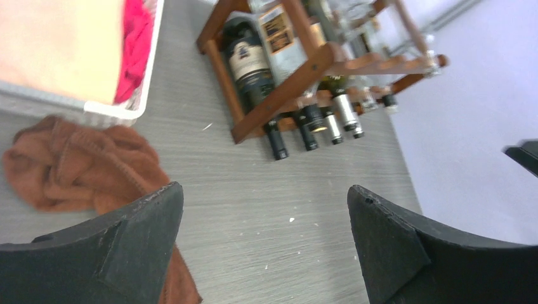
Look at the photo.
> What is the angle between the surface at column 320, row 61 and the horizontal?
88 deg
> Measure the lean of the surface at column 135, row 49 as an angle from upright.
65 deg
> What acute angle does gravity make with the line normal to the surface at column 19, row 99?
84 deg
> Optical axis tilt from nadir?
41 deg
